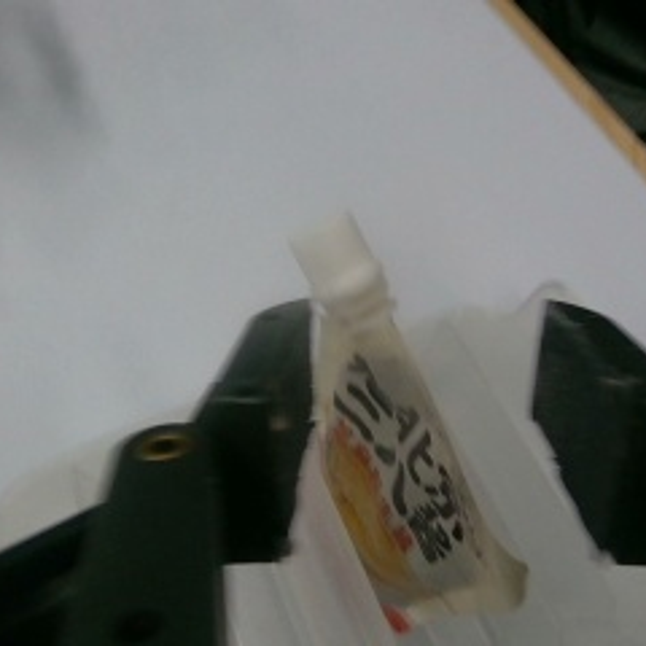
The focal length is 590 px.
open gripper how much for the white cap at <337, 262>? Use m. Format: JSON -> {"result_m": 0.015}
